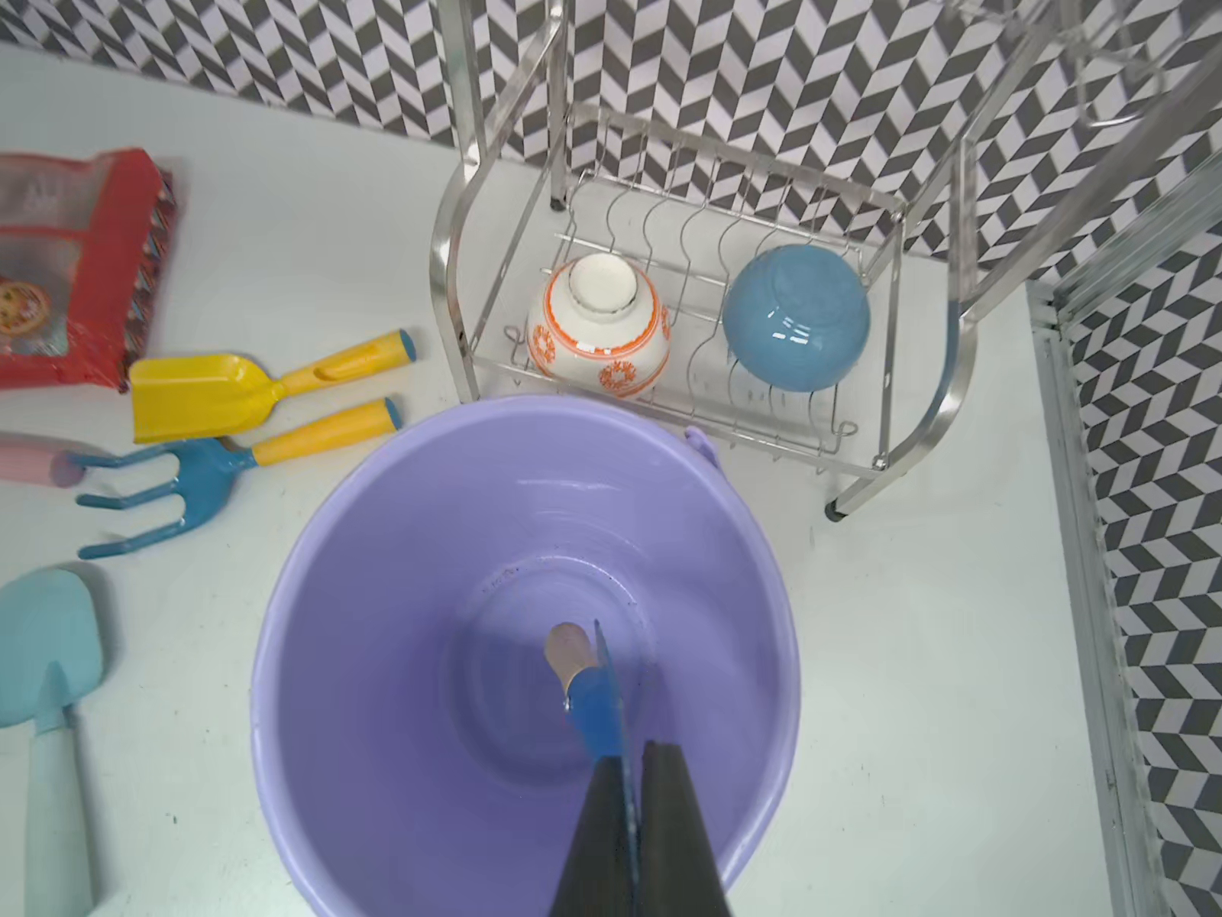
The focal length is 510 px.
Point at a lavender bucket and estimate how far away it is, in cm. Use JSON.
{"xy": [398, 594], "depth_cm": 26.3}
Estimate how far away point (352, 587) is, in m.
0.224
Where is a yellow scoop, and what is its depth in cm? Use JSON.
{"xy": [202, 396], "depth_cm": 39.3}
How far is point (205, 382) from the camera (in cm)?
39.6
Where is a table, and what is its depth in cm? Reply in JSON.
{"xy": [897, 635], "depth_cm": 40.2}
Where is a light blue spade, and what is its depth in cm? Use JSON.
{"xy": [33, 643], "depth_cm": 33.8}
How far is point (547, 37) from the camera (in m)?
0.362
